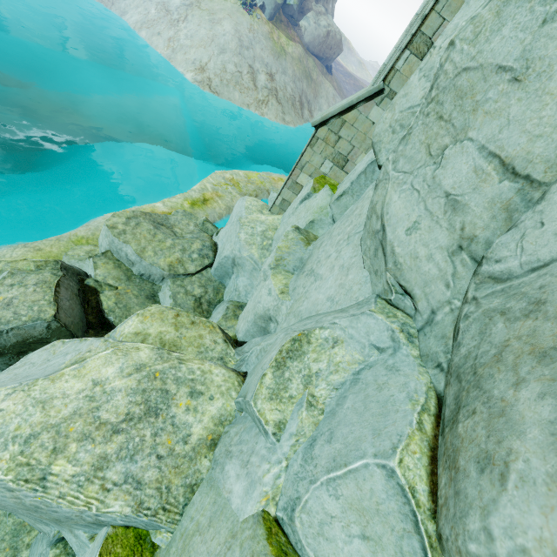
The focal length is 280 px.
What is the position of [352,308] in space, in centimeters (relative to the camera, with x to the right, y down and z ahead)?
(86, 35, 324)

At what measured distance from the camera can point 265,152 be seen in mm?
31672

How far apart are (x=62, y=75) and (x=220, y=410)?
3277 centimetres

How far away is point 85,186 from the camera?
15703mm

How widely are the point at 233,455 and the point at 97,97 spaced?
1225 inches

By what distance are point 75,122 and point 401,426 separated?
3147 centimetres

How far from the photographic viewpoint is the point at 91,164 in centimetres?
1775

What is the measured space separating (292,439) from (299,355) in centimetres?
77

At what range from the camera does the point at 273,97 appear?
104 feet

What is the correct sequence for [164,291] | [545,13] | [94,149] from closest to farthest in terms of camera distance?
[545,13] → [164,291] → [94,149]

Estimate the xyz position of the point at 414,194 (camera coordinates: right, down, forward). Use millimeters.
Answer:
(1390, -857, 2842)

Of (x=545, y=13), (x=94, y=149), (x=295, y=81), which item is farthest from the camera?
(x=295, y=81)

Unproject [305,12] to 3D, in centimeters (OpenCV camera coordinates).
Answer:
(330, -3306, 3462)

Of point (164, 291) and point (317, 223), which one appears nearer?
point (317, 223)

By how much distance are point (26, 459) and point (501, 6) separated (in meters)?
5.35

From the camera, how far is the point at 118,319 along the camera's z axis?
7336mm

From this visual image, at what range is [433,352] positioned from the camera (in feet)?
7.59

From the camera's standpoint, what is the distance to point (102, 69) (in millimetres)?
25938

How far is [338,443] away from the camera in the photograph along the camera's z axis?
6.95ft

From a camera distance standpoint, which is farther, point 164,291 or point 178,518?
point 164,291

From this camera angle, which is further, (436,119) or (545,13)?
(436,119)

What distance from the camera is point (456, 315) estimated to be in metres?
2.31

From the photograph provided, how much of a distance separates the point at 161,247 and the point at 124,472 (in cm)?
691
